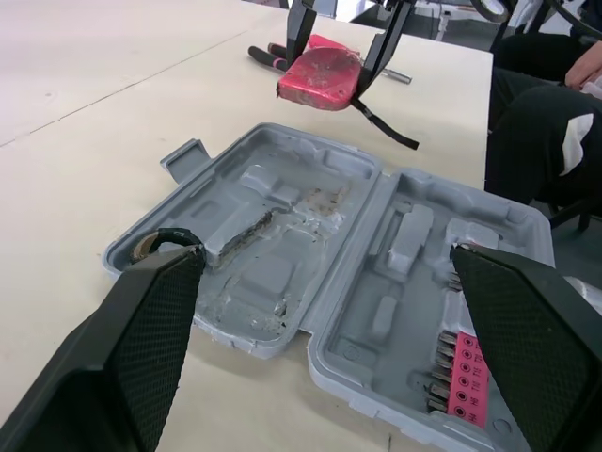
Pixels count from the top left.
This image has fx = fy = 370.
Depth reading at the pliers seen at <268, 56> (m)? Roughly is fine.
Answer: 0.50 m
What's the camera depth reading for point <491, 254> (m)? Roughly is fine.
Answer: 0.09 m
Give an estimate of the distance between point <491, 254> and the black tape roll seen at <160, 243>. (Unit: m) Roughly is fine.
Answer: 0.20 m
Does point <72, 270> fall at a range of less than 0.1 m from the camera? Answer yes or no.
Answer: no
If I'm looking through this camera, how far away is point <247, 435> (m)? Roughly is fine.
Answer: 0.17 m
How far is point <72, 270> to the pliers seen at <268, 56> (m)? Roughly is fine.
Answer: 0.39 m
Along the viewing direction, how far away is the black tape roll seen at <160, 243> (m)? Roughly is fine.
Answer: 0.23 m
